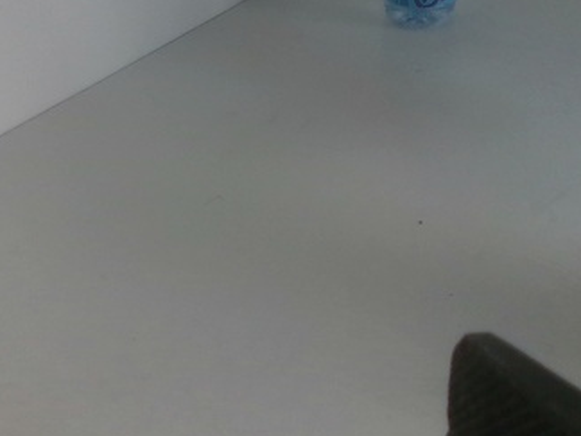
| which nearer point 176,395 or point 501,374 | point 501,374 |
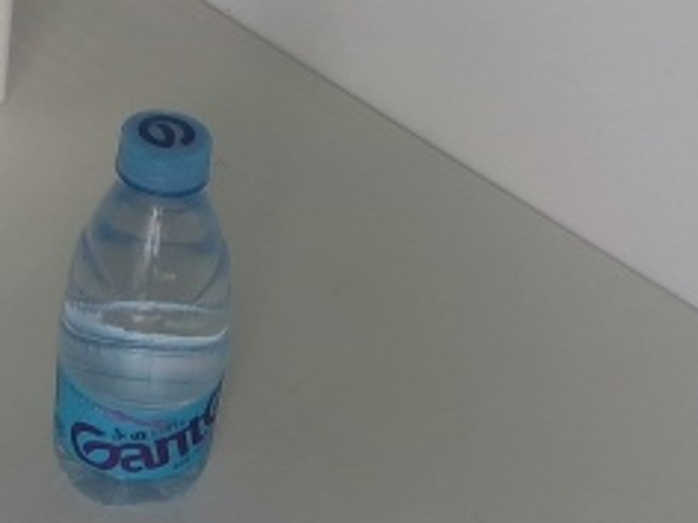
| which nearer point 119,379 or point 368,506 | point 119,379 |
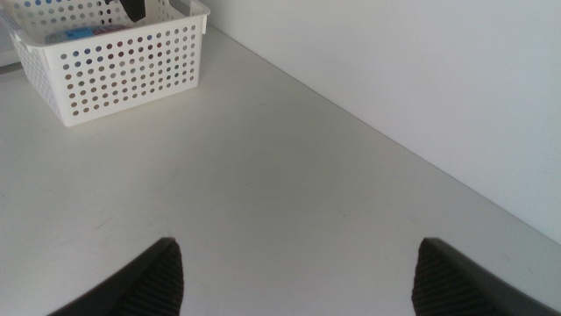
| which nearer point 528,151 or point 181,292 | point 181,292 |
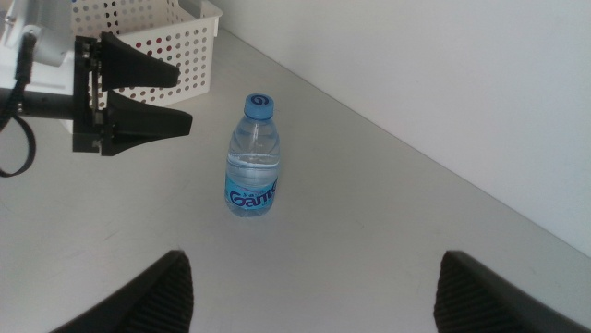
| which nearer point 140,82 or point 216,58 | point 140,82 |
